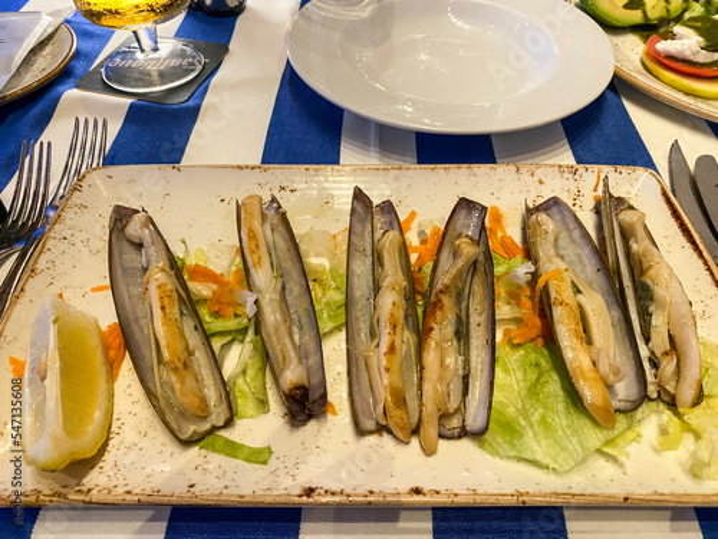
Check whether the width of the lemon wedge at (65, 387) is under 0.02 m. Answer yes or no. No
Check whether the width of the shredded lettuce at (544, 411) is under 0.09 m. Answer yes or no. Yes
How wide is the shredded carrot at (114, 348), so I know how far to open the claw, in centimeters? 0.8 cm
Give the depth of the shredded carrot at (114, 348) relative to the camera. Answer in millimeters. 258 mm
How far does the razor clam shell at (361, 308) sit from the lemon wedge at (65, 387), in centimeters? 12.2 cm
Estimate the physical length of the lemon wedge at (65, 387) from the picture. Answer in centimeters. 6.2 cm
